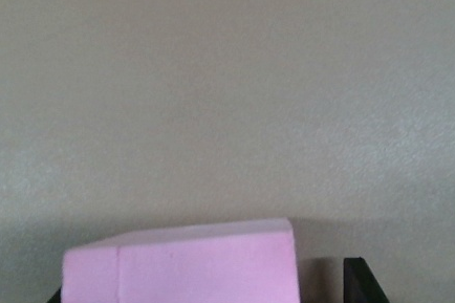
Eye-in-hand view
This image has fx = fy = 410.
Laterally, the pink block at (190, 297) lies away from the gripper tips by 0.6 cm left.
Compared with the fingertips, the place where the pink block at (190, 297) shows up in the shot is lower.
